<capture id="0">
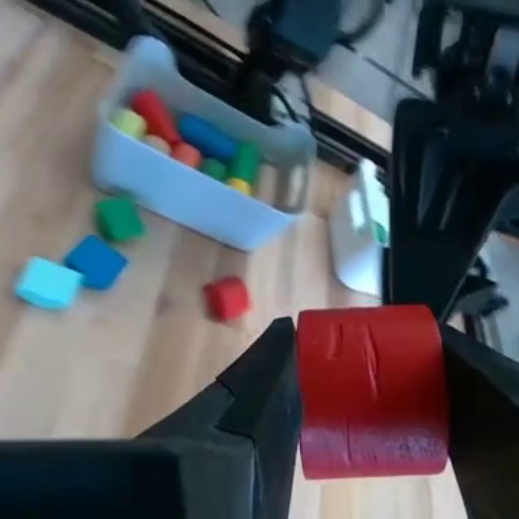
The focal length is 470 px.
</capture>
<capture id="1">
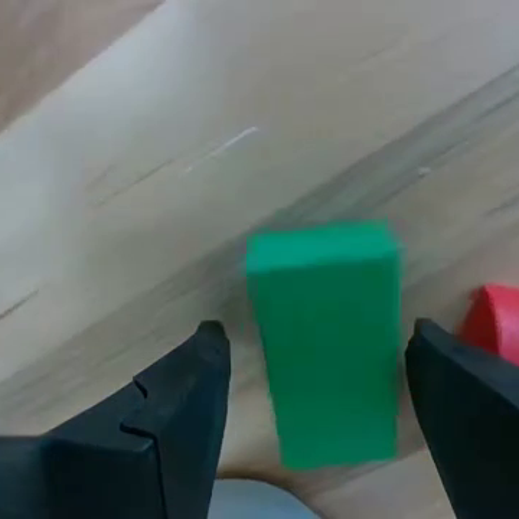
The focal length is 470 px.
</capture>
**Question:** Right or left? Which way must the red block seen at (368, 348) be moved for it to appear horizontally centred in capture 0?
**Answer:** left

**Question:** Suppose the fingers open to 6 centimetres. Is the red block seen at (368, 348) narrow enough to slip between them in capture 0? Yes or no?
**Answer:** yes

